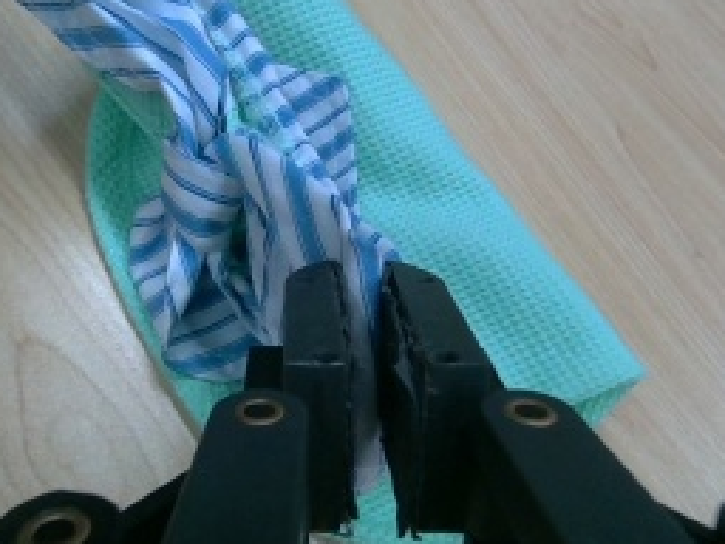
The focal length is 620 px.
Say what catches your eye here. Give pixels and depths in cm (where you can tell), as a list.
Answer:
- blue-and-white striped cloth [239,205]
- folded green waffle-weave towel [446,205]: 18.2 cm

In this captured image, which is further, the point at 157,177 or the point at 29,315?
the point at 157,177

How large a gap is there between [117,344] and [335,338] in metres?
0.092

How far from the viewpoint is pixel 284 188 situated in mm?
90

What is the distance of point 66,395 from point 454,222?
0.370ft

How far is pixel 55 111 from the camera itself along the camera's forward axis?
0.553ft

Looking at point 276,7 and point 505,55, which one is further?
point 505,55

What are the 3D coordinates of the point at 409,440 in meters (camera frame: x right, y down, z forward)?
(0.006, 0.021, 0.076)

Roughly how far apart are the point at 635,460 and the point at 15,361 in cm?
17.3

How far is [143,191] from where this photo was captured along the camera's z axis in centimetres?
16.7

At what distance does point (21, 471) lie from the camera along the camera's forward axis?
128 mm

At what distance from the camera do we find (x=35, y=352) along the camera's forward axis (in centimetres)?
14.0

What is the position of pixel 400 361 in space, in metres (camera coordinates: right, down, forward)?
(0.005, 0.012, 0.081)

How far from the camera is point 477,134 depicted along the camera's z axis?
0.226m

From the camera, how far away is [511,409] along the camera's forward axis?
0.070 m

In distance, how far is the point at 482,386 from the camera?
7.3 cm

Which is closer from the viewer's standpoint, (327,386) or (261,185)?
(327,386)
